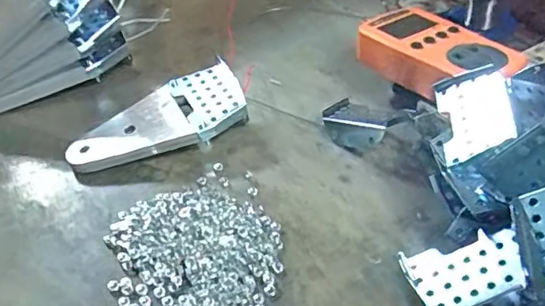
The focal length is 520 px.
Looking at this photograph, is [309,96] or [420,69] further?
[309,96]

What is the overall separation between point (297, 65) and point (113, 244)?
242 millimetres

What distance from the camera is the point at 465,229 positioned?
32.0cm

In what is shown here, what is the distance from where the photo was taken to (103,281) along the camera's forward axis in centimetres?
32.2

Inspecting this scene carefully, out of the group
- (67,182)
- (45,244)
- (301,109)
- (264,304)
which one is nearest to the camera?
(264,304)

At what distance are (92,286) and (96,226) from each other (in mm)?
47

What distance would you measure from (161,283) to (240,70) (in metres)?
0.225

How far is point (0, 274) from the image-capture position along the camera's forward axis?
32.7cm

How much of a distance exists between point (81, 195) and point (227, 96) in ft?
0.431

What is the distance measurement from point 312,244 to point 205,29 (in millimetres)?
286

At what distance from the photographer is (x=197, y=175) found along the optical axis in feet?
1.272

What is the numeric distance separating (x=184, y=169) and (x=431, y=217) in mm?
182

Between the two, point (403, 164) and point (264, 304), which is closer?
point (264, 304)

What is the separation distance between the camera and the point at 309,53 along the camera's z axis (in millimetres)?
502

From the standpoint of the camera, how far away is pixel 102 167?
38.8cm

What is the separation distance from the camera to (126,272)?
1.064 feet

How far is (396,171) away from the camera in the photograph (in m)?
0.388

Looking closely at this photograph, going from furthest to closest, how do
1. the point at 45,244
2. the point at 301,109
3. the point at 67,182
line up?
the point at 301,109
the point at 67,182
the point at 45,244

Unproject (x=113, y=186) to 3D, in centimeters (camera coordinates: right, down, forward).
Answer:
(-11.6, 2.5, 38.1)

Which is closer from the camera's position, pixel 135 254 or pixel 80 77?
pixel 135 254

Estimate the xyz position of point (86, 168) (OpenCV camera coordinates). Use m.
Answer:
(-0.138, 0.011, 0.387)

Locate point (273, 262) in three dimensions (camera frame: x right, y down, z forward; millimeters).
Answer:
(1, 69, 327)

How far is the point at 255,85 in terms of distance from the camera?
0.461 m
